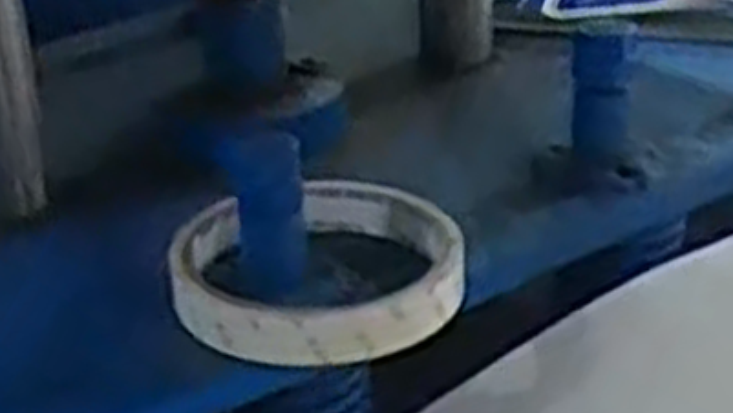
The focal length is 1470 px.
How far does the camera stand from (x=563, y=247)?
19.18 inches

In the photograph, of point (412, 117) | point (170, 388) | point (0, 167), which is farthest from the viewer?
point (412, 117)

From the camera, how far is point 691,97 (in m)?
0.557

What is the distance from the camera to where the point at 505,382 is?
46.1 centimetres

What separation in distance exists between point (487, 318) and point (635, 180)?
0.228 feet

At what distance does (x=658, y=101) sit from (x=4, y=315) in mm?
257

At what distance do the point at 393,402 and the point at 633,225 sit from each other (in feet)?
0.333

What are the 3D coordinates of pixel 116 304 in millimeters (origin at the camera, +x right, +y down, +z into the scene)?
(-76, 30, 440)

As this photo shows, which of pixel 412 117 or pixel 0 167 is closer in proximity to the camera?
pixel 0 167

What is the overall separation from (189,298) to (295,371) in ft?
0.137

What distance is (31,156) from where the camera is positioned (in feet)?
1.613

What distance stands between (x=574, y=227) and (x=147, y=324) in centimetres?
15.2

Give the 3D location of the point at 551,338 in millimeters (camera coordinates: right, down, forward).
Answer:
(59, 43, 471)

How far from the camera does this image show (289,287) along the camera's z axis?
44.2 cm

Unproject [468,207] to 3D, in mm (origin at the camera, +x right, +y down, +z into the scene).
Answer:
(35, 0, 499)

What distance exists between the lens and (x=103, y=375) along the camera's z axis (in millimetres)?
413

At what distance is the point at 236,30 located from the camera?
531mm

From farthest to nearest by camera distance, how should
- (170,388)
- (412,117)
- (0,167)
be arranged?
(412,117)
(0,167)
(170,388)

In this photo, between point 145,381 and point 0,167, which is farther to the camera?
point 0,167

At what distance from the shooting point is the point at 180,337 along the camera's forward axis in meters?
0.423

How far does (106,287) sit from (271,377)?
0.067 m

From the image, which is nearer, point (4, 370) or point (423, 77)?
point (4, 370)

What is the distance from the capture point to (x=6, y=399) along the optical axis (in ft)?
1.333
